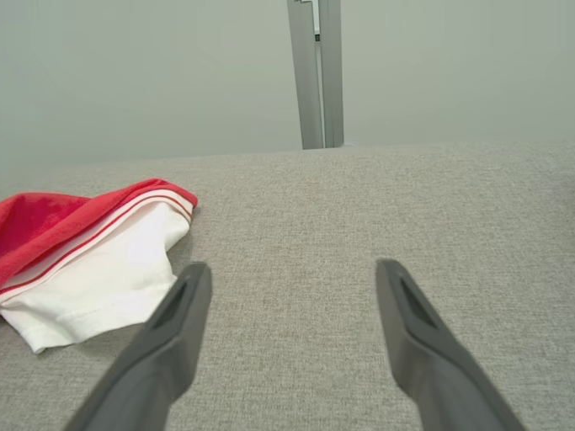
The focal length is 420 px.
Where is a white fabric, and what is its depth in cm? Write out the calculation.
Pixel: (96, 295)
Edges: (24, 338), (187, 231)
Span in the image = √((187 − 24)² + (338 − 231)²) = 195 px
Physical span ≈ 11.0 cm
Distance = focal length × physical span / span in the image = 420 × 11.0 / 195 = 23.7 cm
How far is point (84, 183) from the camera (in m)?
0.408
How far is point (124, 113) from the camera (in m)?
0.741
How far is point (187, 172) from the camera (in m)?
0.410
